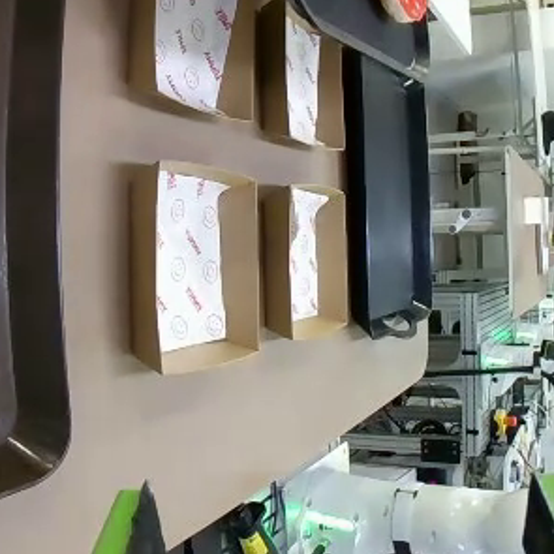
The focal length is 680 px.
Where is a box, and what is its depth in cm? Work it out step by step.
Pixel: (235, 203)
Endpoints: (196, 166), (196, 369)
Size in the image = 369 - 166 = 203 px
Physical size ≈ 15.7 cm
Depth = focal length × physical size / size in the image = 680 × 15.7 / 203 = 52.6 cm
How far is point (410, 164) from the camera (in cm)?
103.3
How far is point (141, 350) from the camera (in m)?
0.456
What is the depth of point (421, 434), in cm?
253.4
